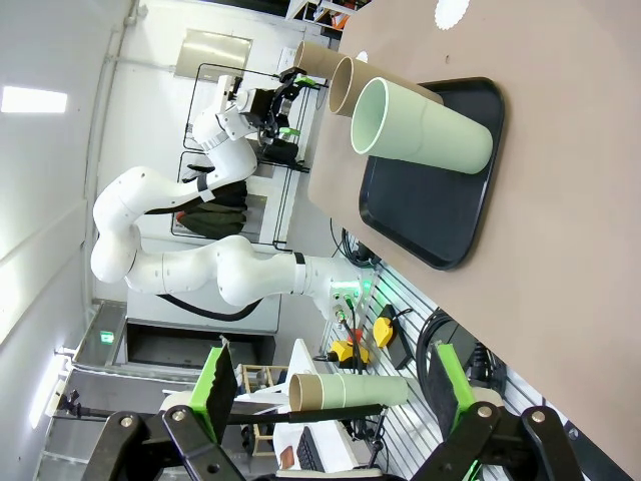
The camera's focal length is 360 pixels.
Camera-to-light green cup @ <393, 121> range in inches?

approx. 13.6 inches

